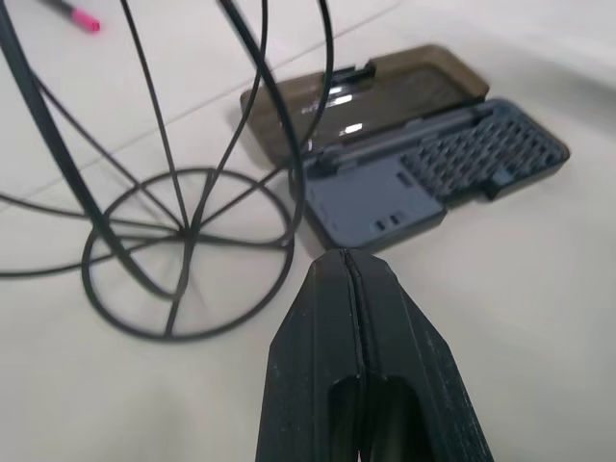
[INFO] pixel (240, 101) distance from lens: 31.2 cm.
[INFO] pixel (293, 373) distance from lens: 6.0 cm.
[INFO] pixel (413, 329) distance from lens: 6.7 cm.
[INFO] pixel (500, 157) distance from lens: 26.6 cm.
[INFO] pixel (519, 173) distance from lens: 25.8 cm.
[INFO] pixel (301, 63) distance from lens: 34.8 cm.
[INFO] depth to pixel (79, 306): 20.6 cm.
